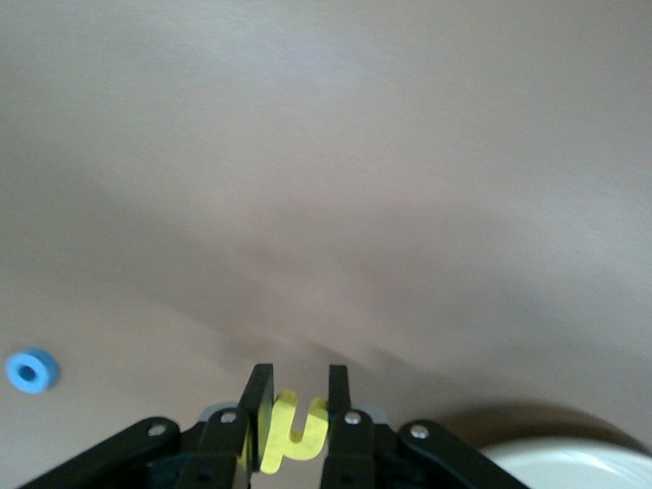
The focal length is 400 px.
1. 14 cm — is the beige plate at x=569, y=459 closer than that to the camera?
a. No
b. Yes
a. No
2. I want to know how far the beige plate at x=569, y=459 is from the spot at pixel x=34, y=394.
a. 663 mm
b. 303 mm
b. 303 mm
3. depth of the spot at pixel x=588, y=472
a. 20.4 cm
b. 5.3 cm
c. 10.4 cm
a. 20.4 cm
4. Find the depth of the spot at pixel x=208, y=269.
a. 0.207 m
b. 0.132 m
a. 0.207 m
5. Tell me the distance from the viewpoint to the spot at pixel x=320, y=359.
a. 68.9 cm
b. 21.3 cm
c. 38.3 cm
b. 21.3 cm
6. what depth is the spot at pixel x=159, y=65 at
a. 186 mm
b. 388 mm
a. 186 mm
